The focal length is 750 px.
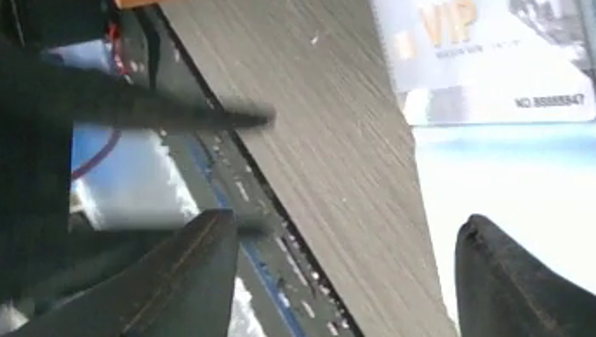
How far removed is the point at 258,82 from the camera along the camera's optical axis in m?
0.393

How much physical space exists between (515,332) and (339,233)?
0.265 m

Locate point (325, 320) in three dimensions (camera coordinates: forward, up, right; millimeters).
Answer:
(397, -79, 15)

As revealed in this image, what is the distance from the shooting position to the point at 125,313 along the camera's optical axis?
0.095 m

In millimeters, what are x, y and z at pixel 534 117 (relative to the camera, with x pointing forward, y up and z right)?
(193, 14, 62)

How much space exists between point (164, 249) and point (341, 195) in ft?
0.713

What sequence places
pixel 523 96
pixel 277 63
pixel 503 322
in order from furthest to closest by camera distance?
pixel 277 63 > pixel 523 96 > pixel 503 322

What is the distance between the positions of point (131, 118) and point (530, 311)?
141mm

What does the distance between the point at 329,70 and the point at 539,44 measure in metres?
0.141

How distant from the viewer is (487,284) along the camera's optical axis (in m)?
0.106

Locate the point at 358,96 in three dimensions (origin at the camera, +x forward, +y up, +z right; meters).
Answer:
(0.300, 0.029, 0.025)

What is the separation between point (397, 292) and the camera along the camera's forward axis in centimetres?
31.4

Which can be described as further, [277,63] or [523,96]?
[277,63]

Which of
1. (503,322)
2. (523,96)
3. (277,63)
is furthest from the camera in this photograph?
(277,63)

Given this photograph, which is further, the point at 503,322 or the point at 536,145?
the point at 536,145

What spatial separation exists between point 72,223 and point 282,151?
19.5 cm

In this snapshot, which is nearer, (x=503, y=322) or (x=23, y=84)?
(x=503, y=322)

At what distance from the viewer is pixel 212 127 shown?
21.4cm

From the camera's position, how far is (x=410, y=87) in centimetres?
24.1

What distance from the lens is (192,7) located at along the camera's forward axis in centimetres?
45.9

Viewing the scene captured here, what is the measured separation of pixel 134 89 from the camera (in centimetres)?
20.9

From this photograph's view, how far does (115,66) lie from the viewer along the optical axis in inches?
24.51
